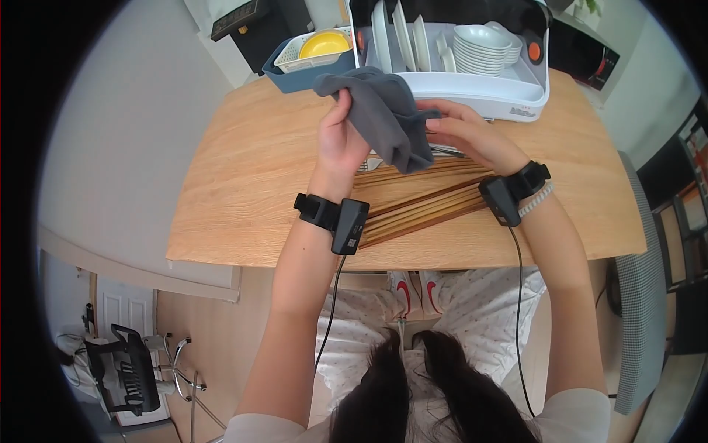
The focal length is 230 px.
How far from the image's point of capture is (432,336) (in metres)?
0.464

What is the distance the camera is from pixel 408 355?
1.459 ft

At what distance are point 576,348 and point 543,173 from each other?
0.734 ft

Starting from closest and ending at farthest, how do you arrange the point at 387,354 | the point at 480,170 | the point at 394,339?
the point at 480,170 → the point at 387,354 → the point at 394,339

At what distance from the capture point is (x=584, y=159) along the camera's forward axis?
30.8 centimetres

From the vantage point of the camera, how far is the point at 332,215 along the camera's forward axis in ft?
0.912

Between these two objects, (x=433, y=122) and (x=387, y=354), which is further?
(x=387, y=354)

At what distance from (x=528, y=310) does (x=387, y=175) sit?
42.8cm

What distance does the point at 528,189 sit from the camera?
0.765 feet

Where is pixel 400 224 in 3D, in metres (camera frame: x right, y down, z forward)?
(0.022, -0.018, 0.321)

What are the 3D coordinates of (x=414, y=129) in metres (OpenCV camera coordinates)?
(0.038, -0.139, 0.268)

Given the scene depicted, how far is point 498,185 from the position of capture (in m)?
0.238

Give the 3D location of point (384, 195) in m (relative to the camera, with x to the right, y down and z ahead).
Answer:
(-0.001, -0.062, 0.338)

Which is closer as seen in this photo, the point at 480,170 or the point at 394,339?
the point at 480,170

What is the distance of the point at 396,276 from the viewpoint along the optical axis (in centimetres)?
84.7

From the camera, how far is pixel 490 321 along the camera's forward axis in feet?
1.426

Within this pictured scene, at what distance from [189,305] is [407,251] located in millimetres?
1904

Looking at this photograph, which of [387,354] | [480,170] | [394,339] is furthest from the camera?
[394,339]

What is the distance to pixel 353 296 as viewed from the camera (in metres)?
0.730

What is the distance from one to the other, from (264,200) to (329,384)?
1.472ft

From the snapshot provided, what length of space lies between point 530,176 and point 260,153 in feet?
1.611

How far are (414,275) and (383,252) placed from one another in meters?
0.580

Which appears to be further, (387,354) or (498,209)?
(387,354)
